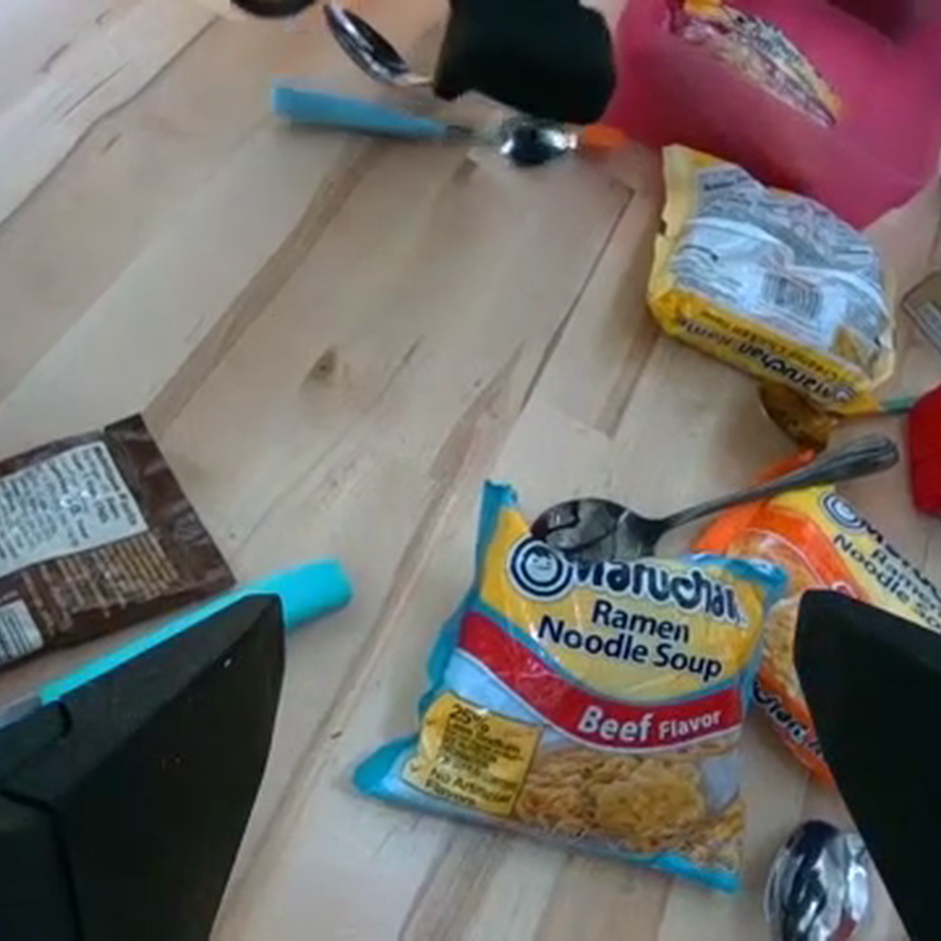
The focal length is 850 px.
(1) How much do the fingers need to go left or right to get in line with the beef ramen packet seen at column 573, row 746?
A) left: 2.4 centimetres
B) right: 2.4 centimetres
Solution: B
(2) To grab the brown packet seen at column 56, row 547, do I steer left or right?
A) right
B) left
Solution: B
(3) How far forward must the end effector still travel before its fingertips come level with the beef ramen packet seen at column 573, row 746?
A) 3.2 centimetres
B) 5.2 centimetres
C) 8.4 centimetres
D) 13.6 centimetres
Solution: D
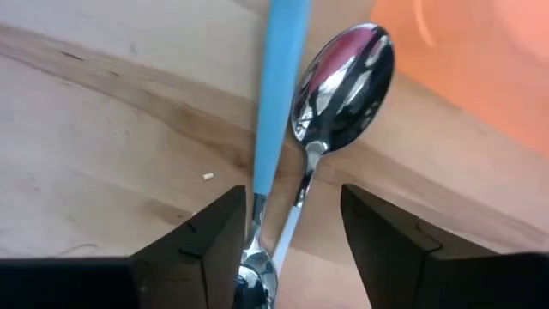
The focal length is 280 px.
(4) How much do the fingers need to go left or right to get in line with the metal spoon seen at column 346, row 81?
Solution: Right: 1.6 centimetres
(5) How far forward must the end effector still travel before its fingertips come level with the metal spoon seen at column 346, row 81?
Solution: 0.9 centimetres
